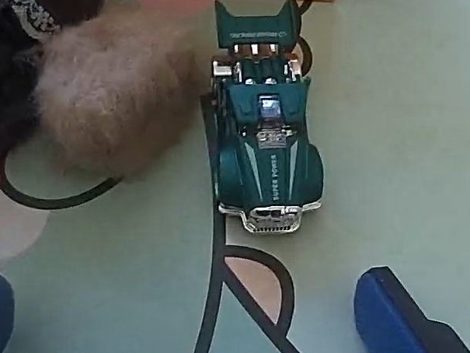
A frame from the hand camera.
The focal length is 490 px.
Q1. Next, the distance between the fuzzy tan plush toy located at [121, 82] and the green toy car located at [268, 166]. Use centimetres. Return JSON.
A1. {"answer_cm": 4.8}

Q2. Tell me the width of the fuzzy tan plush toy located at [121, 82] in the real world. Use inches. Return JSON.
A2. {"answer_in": 2.1}

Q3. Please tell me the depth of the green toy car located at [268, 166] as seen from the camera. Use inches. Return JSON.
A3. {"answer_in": 5.0}

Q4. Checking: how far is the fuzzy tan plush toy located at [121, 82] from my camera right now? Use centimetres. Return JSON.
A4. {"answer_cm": 13.9}

